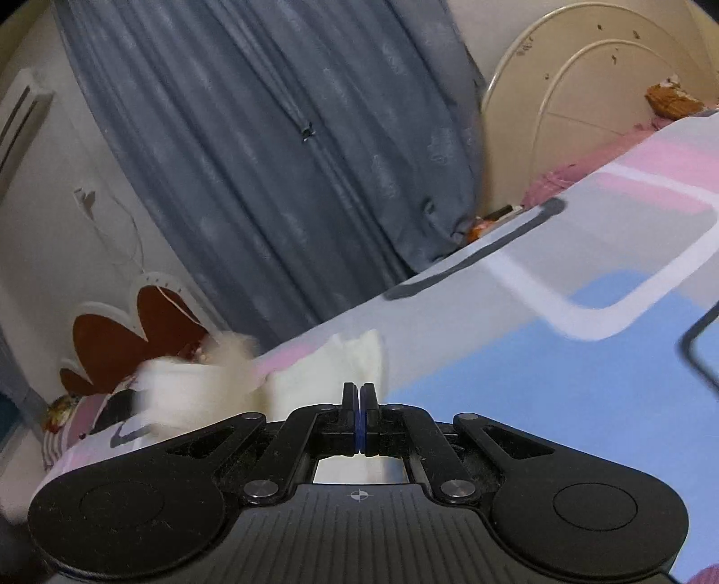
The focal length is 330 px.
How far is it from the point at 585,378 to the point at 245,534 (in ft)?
0.706

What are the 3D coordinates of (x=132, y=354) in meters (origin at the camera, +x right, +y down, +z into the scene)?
(-1.108, 0.213, 1.367)

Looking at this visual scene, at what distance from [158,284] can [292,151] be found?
2.566 ft

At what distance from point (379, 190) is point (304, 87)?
0.440 m

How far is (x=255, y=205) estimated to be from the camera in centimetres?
109.1

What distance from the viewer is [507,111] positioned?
95.2cm

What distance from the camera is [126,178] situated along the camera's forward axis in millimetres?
1006

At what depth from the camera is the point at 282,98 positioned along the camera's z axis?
937 millimetres

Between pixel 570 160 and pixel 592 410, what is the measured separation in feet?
4.214

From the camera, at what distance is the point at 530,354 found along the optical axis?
0.222 meters

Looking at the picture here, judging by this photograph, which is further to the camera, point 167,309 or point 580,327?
point 167,309

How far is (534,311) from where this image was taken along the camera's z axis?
0.251m

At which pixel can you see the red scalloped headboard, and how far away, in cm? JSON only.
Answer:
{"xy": [122, 342], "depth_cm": 134.6}

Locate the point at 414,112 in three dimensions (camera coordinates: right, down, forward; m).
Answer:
(0.181, -0.638, 0.935)

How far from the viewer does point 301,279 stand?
1216 mm

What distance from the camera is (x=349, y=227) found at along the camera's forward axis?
3.906 feet

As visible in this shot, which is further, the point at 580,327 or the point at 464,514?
the point at 580,327

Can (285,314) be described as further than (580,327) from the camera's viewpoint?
Yes
